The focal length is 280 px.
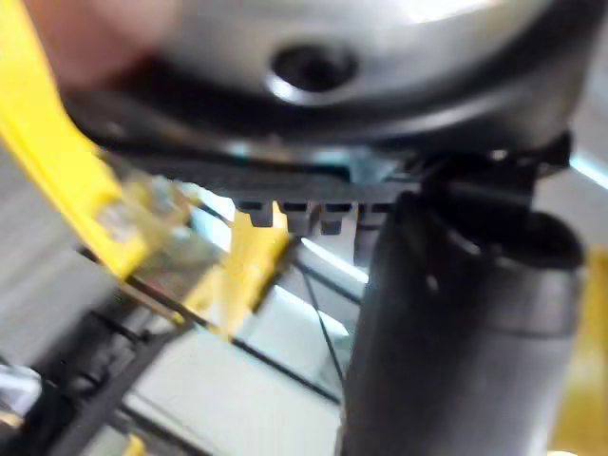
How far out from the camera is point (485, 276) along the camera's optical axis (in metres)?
0.04

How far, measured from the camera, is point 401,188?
65mm

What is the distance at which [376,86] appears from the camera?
0.139 ft

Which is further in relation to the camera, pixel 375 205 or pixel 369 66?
pixel 375 205

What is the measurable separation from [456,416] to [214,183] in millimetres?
66

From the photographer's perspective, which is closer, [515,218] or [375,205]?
[515,218]

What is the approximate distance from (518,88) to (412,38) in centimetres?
1.7

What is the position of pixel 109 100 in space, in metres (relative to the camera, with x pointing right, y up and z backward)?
(-0.035, 0.024, -0.047)

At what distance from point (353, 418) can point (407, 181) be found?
2.08 inches

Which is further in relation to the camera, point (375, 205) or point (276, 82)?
point (375, 205)

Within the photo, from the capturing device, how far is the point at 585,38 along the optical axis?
0.04m

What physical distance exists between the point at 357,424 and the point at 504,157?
5.9 cm

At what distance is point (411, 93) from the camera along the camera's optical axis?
0.04 meters

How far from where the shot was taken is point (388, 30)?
0.04 metres

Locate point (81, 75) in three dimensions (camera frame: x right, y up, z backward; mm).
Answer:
(-38, 27, -45)

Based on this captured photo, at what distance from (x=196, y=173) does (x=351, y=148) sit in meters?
0.03

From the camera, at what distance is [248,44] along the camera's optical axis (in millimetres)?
40

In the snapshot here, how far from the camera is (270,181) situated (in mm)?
64

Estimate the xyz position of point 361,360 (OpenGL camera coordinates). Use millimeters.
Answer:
(9, -25, -61)

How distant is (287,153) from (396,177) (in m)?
0.02

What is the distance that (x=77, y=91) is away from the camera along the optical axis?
0.05 m
